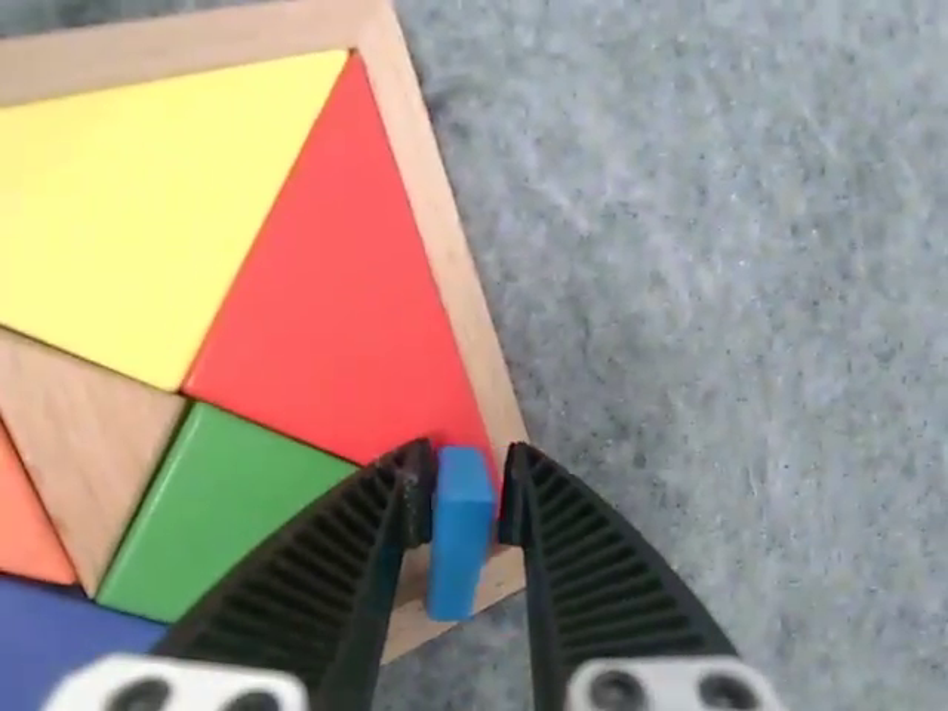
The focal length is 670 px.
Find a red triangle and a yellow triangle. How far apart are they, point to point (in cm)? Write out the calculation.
Red triangle: at (331, 348), depth ≈ 12.9 cm
Yellow triangle: at (139, 188), depth ≈ 11.6 cm
Gap across the image ≈ 4.1 cm
Depth gap = 12.9 - 11.6 = 1.3 cm
Total distance = √(gap across the image² + depth gap²) = √(4.1² + 1.3²) = 4.3 cm
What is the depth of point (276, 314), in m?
0.125
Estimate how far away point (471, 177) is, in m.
0.151
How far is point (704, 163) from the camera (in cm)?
17.4
